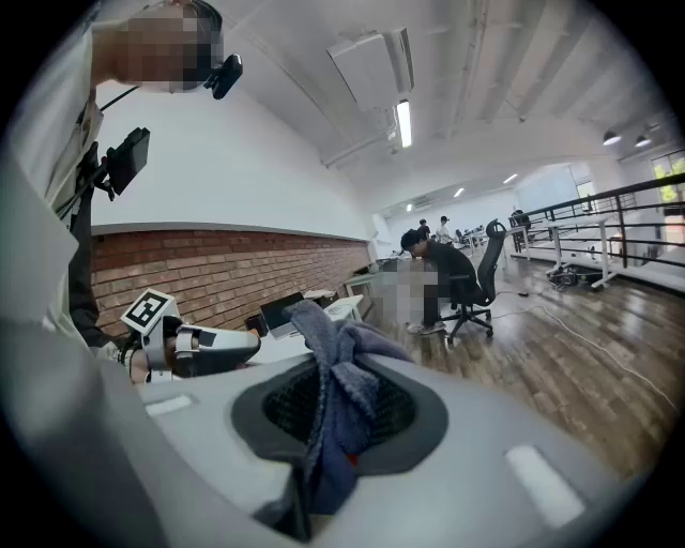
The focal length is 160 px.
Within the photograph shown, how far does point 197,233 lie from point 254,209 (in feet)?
1.412

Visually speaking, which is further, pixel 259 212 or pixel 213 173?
pixel 259 212

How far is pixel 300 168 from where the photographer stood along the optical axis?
1788mm

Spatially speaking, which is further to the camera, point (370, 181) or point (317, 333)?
point (370, 181)

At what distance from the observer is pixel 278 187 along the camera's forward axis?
1.346 metres

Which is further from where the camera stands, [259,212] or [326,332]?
[259,212]

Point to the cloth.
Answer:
(334, 368)

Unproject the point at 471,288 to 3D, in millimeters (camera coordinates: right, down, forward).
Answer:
(1143, 127, 1220)

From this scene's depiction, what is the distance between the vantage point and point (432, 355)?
1265 millimetres

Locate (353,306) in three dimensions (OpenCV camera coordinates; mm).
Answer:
(62, 195, 959)

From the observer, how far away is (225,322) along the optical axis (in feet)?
2.644

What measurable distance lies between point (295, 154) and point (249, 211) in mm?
1355

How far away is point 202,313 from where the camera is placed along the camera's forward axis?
2.307ft

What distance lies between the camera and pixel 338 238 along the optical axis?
98.36 inches

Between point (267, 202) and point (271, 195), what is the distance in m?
0.114

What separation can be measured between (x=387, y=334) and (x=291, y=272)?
1.409m

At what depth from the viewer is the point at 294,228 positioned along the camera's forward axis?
1.438m

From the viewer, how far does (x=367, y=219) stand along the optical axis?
13.570 feet
